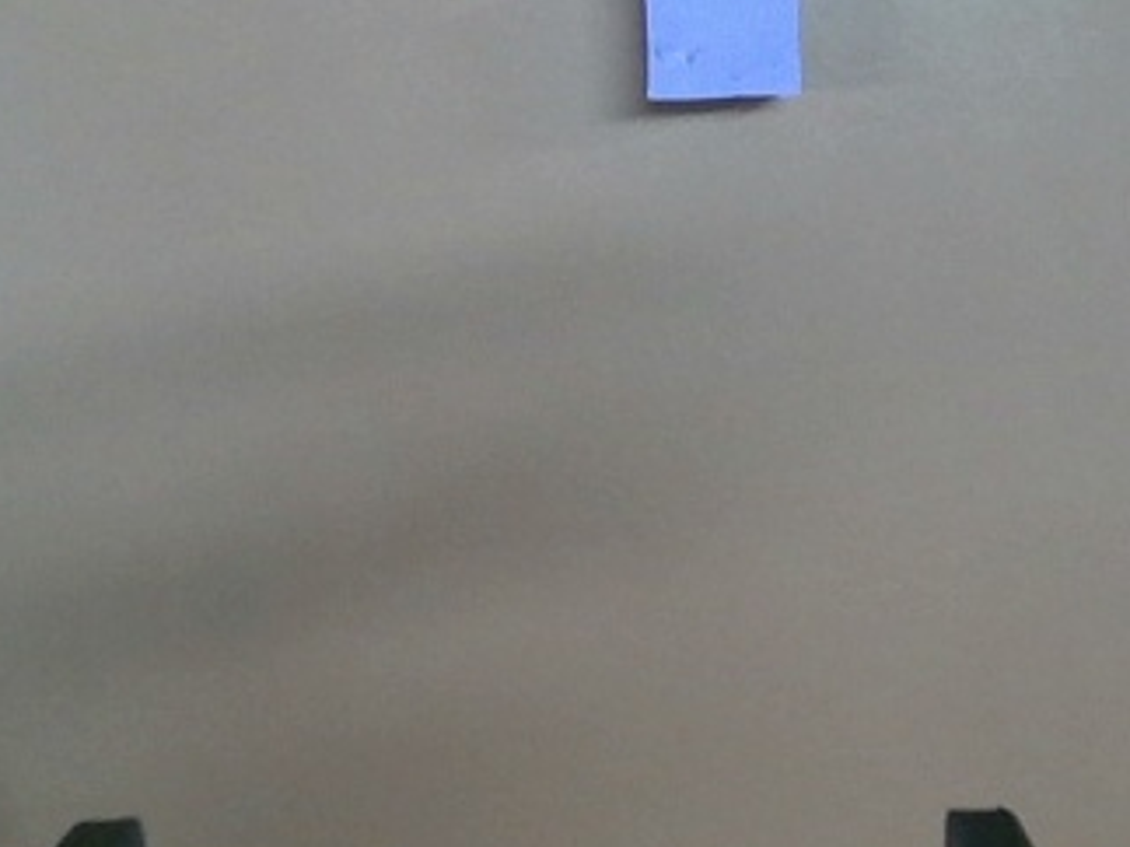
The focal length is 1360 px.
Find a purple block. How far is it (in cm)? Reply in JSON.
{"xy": [722, 1], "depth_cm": 52.8}
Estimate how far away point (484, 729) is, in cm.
64.9
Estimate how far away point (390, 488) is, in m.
0.627
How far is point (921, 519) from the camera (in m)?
0.629
